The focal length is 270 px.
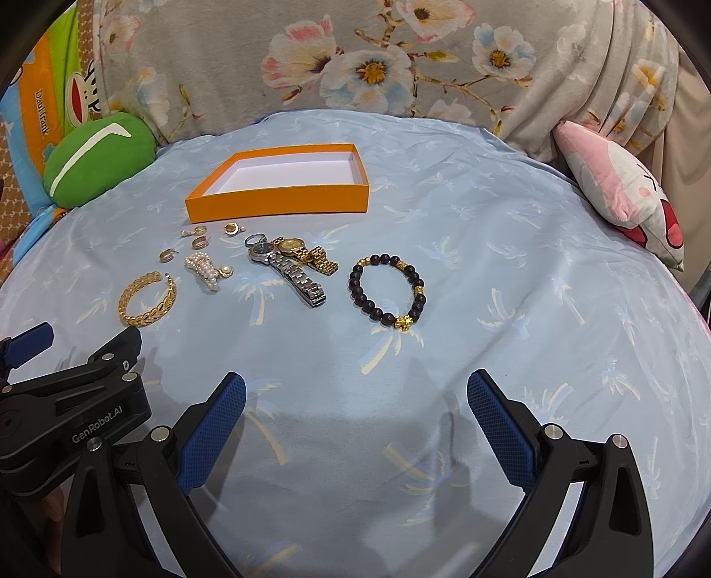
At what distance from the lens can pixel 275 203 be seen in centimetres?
27.0

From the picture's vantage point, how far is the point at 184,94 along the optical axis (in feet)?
1.473

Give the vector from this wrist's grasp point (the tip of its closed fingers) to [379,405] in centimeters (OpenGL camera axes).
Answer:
(1.0, -1.9, -0.6)

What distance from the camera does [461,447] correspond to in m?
0.117

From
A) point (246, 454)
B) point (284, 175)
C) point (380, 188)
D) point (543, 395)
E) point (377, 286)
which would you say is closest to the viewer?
point (246, 454)

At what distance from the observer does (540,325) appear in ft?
0.575

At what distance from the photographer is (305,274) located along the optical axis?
7.82 inches

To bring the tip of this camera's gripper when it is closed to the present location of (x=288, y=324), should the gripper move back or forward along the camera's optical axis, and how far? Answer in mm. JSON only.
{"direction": "forward", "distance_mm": 44}

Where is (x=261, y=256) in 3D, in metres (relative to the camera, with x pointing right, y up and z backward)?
(-0.077, 0.035, -0.212)

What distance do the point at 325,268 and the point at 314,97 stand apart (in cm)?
57.0

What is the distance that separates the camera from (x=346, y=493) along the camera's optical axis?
101 millimetres

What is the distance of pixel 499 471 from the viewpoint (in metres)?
0.105

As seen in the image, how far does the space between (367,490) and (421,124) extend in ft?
2.247

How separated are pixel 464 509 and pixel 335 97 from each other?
0.736m

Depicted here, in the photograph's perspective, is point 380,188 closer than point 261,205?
No

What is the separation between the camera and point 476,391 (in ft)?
0.350

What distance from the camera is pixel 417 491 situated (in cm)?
10.2

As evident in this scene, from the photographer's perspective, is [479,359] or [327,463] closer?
[327,463]

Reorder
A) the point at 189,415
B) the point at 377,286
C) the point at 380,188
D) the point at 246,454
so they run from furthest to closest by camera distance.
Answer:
the point at 380,188, the point at 377,286, the point at 246,454, the point at 189,415

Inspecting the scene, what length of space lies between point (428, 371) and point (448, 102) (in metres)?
0.669

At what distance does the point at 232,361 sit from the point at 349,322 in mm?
78

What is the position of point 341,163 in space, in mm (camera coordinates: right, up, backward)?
(-26, 222, -413)

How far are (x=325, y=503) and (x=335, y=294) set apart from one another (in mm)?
136

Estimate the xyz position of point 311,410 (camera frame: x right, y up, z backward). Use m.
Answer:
(-0.023, -0.057, -0.131)

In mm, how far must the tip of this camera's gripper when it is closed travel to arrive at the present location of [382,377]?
24

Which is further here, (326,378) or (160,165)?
(160,165)

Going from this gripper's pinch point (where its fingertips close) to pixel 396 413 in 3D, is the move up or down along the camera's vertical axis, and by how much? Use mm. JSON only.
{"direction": "down", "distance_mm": 22}
